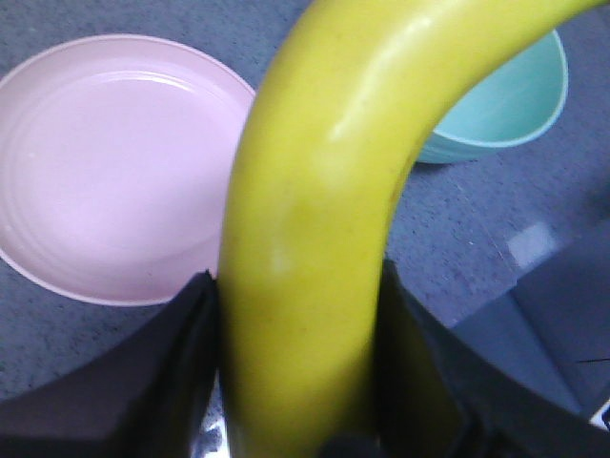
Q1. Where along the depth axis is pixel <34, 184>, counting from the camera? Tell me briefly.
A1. Pixel <34, 184> appears at a camera distance of 0.305 metres.

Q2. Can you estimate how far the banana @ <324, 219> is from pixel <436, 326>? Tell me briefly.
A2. The 3D distance between pixel <436, 326> and the banana @ <324, 219> comes to 0.031 metres.

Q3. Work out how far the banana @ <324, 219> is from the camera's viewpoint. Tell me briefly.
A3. In this image, the depth of the banana @ <324, 219> is roughly 0.095 metres.

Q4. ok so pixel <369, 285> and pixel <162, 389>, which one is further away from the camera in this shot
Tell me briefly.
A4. Given pixel <369, 285> and pixel <162, 389>, the farther one from the lens is pixel <369, 285>.

